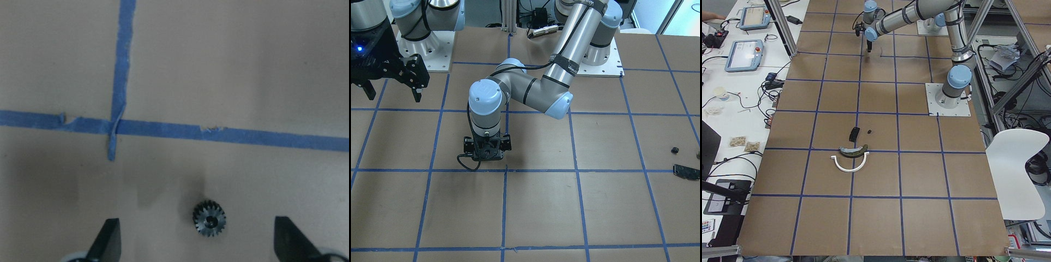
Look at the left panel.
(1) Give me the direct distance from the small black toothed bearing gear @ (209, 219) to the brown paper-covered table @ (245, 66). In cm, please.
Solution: Roughly 10.2 centimeters.
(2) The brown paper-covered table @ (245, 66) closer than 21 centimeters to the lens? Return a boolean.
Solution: True
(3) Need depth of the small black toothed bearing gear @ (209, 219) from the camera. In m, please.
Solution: It's roughly 0.166 meters from the lens.
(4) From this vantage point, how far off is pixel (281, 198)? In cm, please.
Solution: 16.8 centimeters from the camera.
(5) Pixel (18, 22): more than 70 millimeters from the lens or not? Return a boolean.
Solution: True
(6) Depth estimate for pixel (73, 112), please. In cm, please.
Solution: Looks like 15.5 centimeters.
